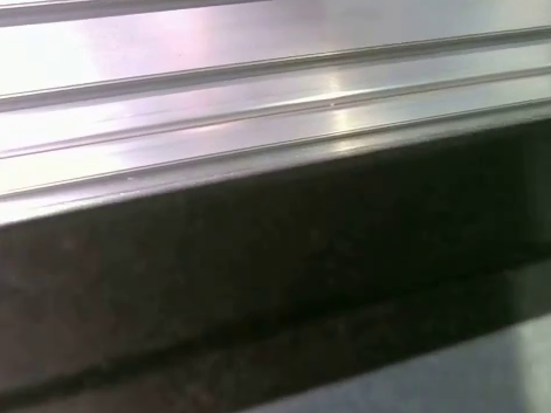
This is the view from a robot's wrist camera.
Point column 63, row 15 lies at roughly 20.7cm from the camera.
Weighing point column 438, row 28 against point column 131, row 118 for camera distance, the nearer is point column 131, row 118.
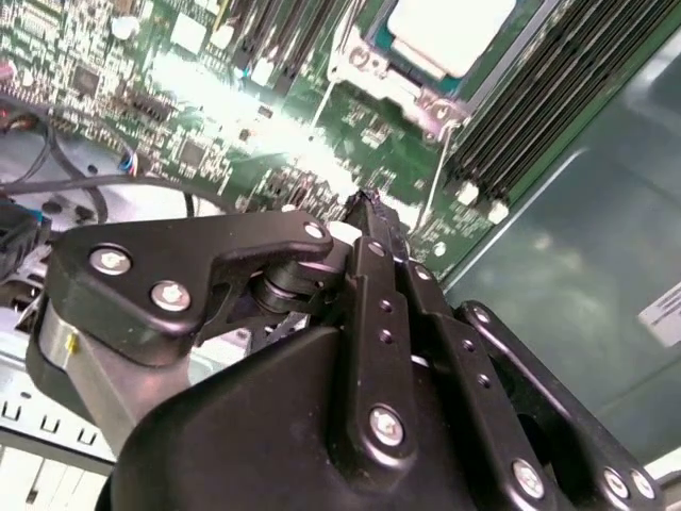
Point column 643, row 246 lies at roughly 15.5cm from the camera.
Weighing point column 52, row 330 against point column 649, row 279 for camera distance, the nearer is point column 52, row 330.
